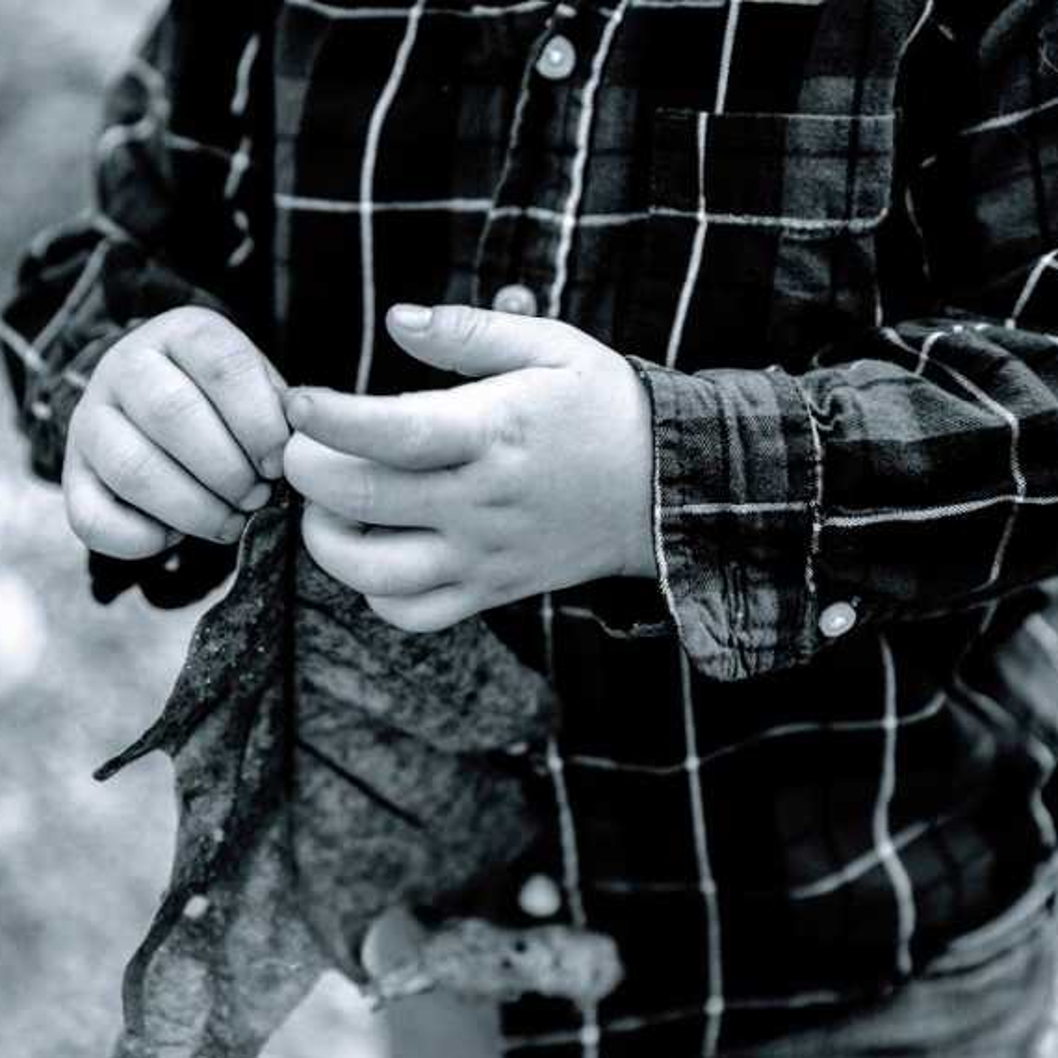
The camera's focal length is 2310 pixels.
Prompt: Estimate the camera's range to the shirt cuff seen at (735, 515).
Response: 23.4 in.

